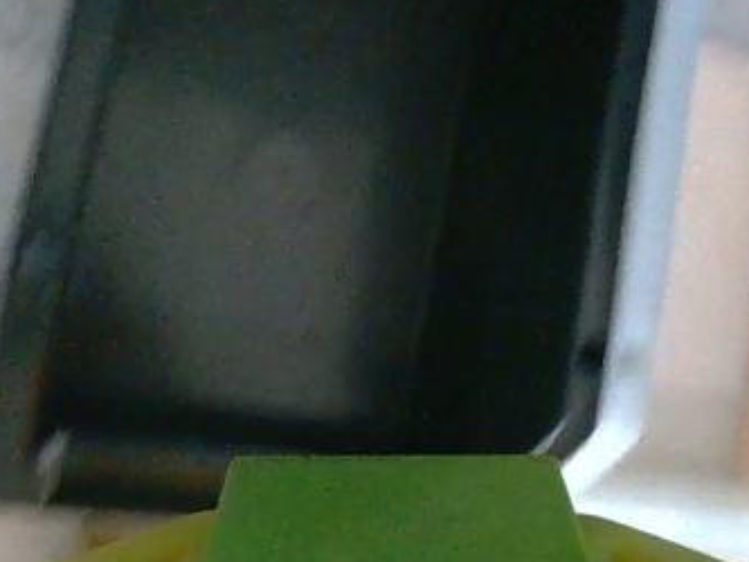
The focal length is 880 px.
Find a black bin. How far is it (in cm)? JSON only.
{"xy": [329, 187], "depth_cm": 24.5}
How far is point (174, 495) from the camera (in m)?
0.19
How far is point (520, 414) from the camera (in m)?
0.20
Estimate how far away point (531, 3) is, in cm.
23.2
